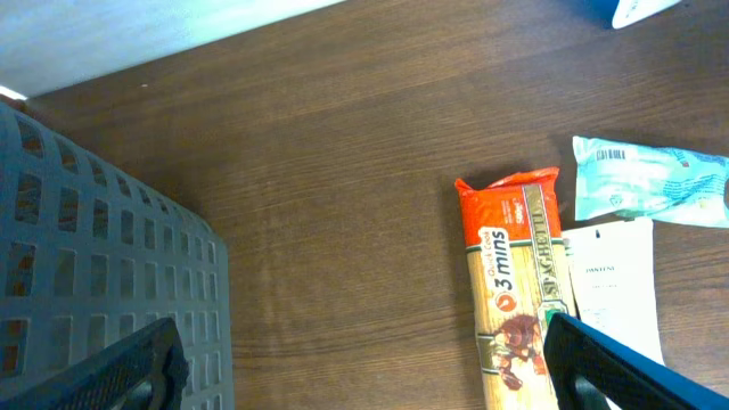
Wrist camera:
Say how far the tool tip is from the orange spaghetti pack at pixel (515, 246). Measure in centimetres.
26.2 cm.
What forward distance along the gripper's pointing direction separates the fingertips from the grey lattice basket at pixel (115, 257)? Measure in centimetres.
12.3 cm.
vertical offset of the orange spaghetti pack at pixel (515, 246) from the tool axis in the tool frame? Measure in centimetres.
Down 10.1 cm.
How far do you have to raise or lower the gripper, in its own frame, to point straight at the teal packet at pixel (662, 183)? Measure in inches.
Down 2.0 in.
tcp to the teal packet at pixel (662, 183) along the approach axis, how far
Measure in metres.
0.222 m.
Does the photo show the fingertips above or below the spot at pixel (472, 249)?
Below.
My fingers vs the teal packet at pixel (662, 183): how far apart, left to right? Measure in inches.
Right 10.1 in.
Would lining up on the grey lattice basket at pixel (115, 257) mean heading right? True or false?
False.
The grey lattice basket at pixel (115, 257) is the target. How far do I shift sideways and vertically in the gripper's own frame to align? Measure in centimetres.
Left 15.7 cm; down 5.9 cm.
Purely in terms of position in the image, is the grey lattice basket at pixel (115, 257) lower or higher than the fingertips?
Higher.
